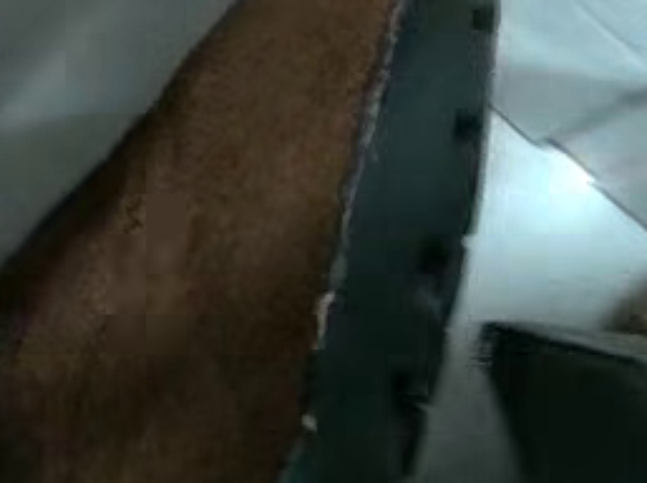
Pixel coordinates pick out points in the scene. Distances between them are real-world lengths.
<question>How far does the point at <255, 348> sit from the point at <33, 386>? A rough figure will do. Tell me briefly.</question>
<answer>Just about 28 mm.</answer>
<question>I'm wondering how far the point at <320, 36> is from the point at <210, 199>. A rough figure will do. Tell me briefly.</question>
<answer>I get 23 mm.</answer>
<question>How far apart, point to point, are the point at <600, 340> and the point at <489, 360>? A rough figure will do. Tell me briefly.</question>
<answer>The distance is about 20 mm.</answer>
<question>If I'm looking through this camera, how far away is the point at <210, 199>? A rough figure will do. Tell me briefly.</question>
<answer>I'd say 108 mm.</answer>
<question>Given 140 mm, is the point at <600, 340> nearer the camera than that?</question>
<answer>Yep</answer>
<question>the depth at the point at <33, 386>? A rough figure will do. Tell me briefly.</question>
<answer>About 106 mm from the camera.</answer>
